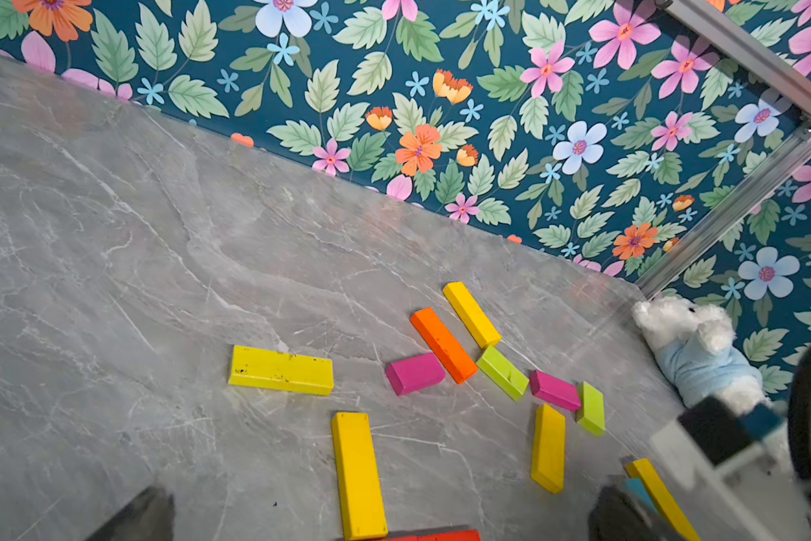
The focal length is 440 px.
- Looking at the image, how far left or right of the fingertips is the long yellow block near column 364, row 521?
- left: 2 centimeters
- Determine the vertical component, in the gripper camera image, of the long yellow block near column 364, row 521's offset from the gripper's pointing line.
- down: 22 centimeters
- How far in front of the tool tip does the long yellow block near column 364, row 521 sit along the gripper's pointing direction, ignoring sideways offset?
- 14 centimeters
